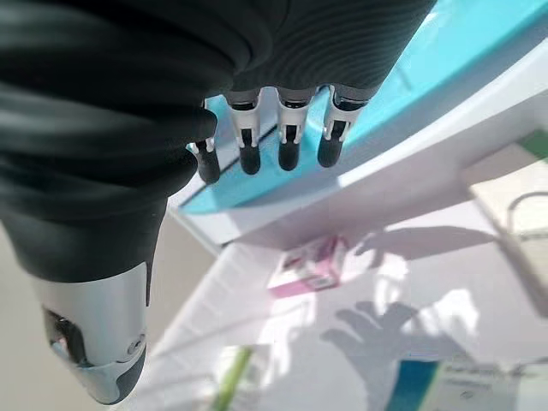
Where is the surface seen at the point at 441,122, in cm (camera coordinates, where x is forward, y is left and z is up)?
(14.5, -9.4, 4.7)

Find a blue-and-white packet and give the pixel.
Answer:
(444, 385)

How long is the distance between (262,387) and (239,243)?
15.1 cm

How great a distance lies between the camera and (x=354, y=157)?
18.1cm

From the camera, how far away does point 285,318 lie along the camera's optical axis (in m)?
0.30

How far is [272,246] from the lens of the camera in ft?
1.10

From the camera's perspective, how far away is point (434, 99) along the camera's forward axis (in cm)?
13.8

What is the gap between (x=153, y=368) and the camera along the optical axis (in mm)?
233

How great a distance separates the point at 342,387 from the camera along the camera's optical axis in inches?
8.27

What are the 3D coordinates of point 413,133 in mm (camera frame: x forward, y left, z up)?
(154, -84, 44)

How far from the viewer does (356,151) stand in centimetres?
17.7

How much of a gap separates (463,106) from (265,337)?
27.3 cm

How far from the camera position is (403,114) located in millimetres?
149
